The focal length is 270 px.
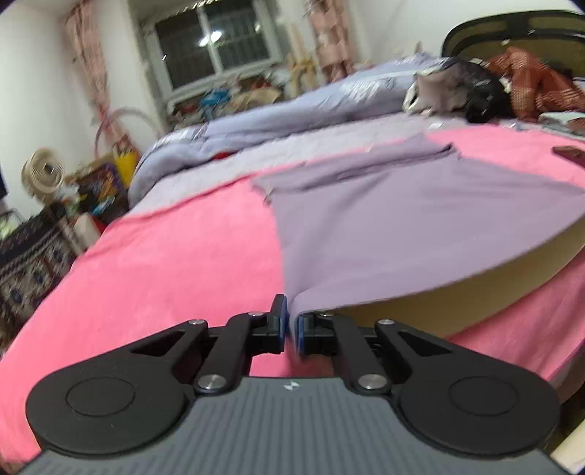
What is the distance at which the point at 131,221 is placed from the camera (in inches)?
22.11

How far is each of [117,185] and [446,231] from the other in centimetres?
217.7

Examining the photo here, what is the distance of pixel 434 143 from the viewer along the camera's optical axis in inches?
18.45

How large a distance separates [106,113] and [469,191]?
2756 mm

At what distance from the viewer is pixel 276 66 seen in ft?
7.785

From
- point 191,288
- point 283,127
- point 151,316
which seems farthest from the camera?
point 283,127

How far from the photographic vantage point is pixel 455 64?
0.653 m

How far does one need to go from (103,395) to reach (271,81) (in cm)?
280.0

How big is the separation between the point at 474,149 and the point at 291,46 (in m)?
2.446

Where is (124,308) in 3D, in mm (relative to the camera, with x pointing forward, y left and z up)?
(243, 180, -75)

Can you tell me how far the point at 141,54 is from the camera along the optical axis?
1.933 metres

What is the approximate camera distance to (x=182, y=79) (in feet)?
8.693

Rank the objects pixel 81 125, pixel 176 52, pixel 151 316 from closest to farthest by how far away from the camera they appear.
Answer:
pixel 151 316 < pixel 81 125 < pixel 176 52

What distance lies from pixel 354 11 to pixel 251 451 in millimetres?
3164

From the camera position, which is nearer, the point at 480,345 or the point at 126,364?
the point at 126,364

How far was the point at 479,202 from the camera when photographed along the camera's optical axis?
0.776 feet

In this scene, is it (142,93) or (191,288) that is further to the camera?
(142,93)

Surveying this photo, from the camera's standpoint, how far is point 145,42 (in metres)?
2.169

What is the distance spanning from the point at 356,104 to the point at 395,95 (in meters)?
0.202

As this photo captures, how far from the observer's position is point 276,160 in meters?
0.761

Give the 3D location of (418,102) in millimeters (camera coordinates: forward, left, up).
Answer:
(955, -515, 563)

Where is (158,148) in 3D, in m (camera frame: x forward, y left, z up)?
(1.041, 0.593, 0.388)
